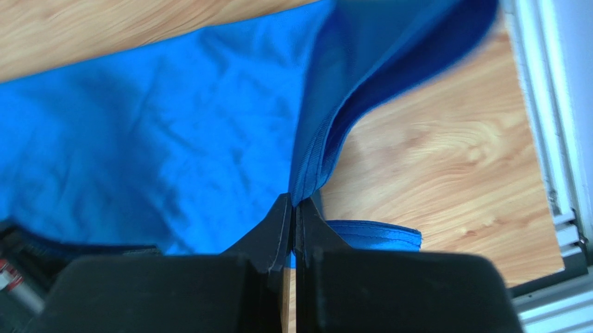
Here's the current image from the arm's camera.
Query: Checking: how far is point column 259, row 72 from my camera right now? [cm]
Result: 25.4 centimeters.
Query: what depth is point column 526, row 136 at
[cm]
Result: 26.9 centimeters.
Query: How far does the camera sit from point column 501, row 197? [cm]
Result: 28.9 centimeters.
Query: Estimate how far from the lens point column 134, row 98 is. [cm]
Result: 26.3 centimeters.
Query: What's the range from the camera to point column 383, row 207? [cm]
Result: 29.5 centimeters.
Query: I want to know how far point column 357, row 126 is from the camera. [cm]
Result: 26.9 centimeters.
